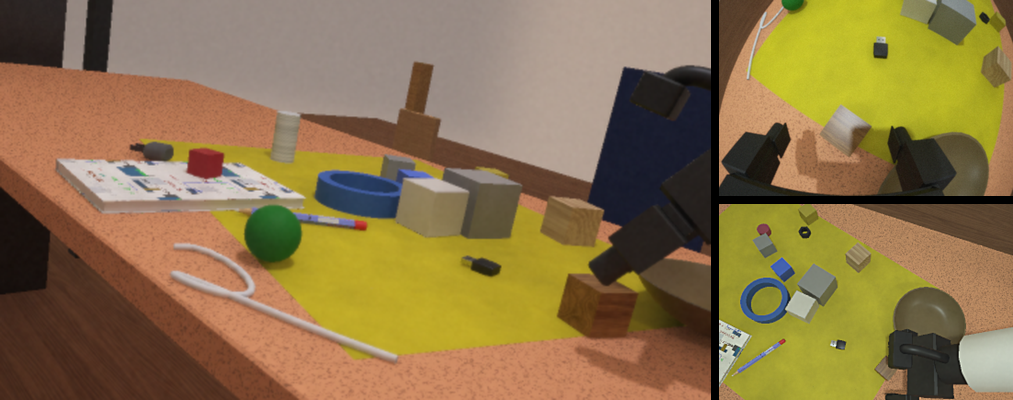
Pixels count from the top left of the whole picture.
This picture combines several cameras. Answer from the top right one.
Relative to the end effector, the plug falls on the right.
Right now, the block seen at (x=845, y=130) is 0.6 in from the gripper tips.
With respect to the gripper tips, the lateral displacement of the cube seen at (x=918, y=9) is 4.4 in right.
